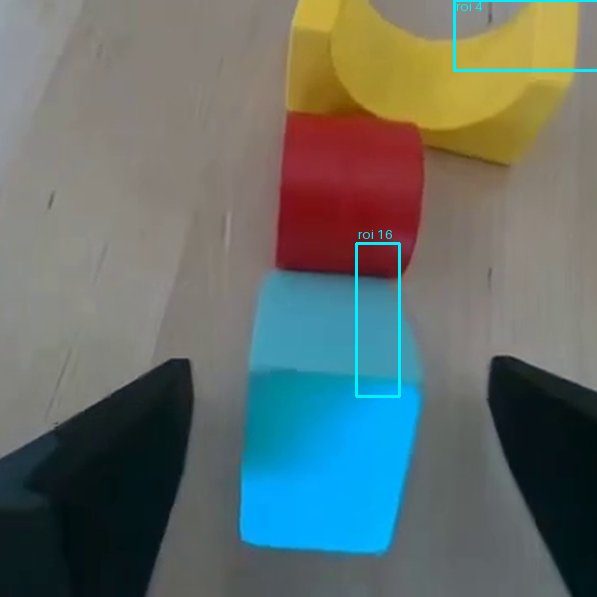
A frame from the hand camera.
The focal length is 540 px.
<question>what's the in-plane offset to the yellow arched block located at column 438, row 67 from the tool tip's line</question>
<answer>Right by 1.0 in / up by 2.4 in.</answer>
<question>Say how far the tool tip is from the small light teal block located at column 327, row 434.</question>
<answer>1.1 in.</answer>
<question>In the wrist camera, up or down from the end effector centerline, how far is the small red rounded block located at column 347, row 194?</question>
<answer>Up by 1.4 in.</answer>
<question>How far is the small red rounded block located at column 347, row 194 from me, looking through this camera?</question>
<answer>4.2 in.</answer>
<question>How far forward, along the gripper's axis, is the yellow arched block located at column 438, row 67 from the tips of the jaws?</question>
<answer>1.9 in.</answer>
